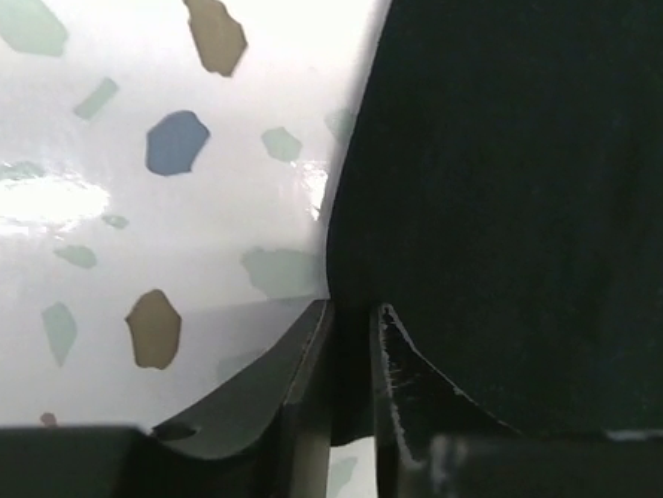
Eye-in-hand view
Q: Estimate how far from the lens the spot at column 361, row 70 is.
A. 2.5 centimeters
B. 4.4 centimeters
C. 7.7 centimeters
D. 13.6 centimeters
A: D. 13.6 centimeters
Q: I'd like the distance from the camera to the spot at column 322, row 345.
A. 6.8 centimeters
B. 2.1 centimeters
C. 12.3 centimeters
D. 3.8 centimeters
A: C. 12.3 centimeters
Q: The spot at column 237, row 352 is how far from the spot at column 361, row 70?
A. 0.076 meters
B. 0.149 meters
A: A. 0.076 meters
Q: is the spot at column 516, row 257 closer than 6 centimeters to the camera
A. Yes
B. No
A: B. No
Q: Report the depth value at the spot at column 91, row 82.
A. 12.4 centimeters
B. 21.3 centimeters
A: A. 12.4 centimeters
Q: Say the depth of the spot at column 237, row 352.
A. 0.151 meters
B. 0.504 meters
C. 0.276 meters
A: A. 0.151 meters
